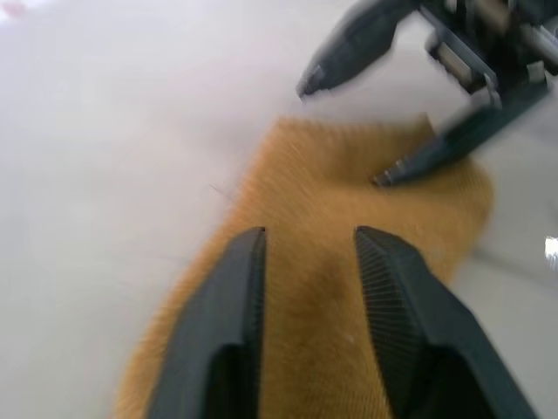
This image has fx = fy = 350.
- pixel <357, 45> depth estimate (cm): 14.6
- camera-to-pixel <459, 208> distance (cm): 13.3
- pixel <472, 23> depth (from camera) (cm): 13.3
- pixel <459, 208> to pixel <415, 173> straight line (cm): 2.2
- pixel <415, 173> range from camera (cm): 13.7
